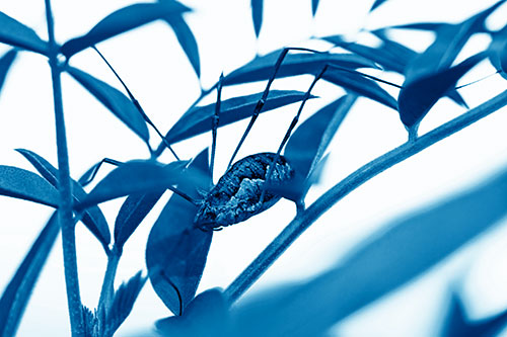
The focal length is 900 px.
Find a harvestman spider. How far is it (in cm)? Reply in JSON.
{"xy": [244, 172], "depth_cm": 6.8}
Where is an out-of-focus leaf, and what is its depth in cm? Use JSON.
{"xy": [178, 247], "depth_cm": 6.8}
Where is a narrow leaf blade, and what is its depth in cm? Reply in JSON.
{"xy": [113, 101], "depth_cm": 7.3}
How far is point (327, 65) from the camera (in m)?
0.071
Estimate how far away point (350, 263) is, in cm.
7.1
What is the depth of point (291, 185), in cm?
6.6
